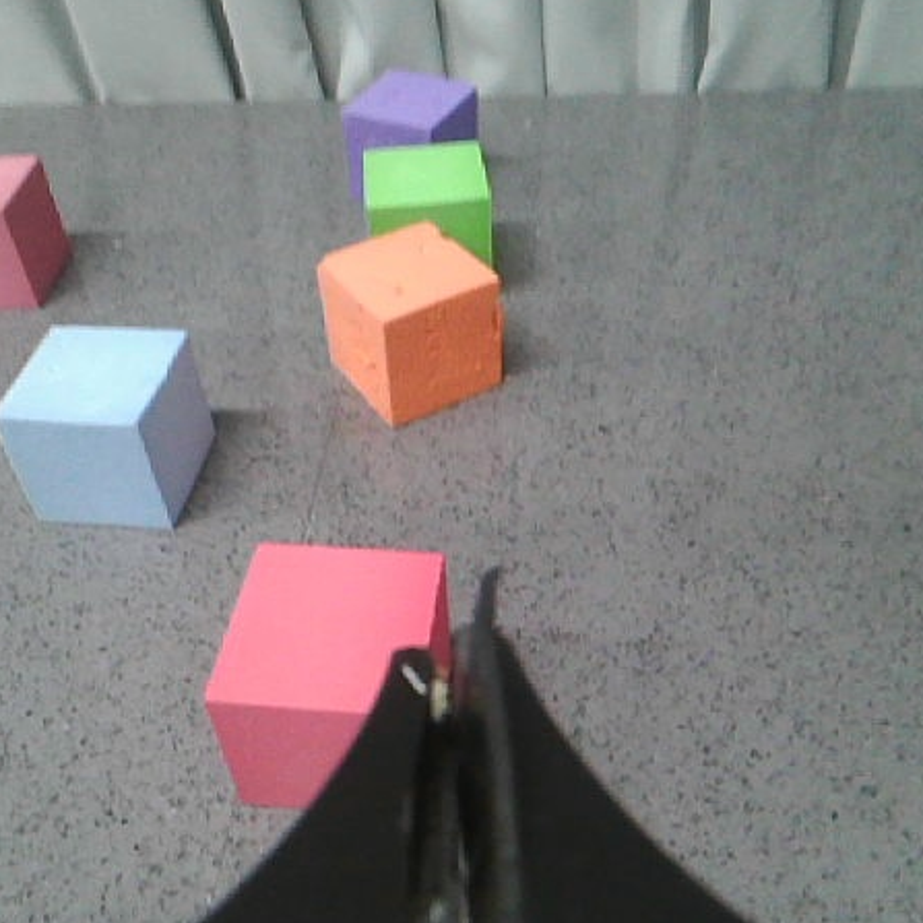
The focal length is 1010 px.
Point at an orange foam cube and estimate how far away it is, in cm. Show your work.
Location: (411, 304)
Endpoints: (384, 235), (446, 406)
Size in the image = √((446 − 384)² + (406 − 235)²) = 182 px
Real size ≈ 8.3 cm
Distance from the camera = focal length × real size / size in the image = 1010 × 8.3 / 182 = 46.1 cm
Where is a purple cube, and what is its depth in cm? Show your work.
Location: (407, 108)
Endpoints: (348, 149), (468, 85)
Size in the image = √((468 − 348)² + (149 − 85)²) = 136 px
Real size ≈ 7.8 cm
Distance from the camera = focal length × real size / size in the image = 1010 × 7.8 / 136 = 57.9 cm
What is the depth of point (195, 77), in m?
0.731
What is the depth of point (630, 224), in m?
0.580
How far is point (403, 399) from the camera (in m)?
0.451
